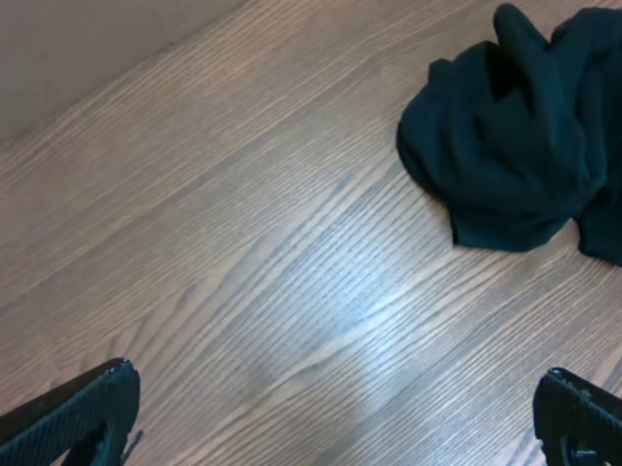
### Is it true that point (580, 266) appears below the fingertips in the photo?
No.

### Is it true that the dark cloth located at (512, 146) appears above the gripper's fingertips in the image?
Yes.

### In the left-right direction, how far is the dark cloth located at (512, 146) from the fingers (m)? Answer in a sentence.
The lateral move that lines the hand up with the dark cloth located at (512, 146) is 0.155 m right.

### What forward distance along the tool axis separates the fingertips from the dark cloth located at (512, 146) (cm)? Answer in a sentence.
Along where the gripper points, the separation between its tips and the dark cloth located at (512, 146) is 30.3 cm.

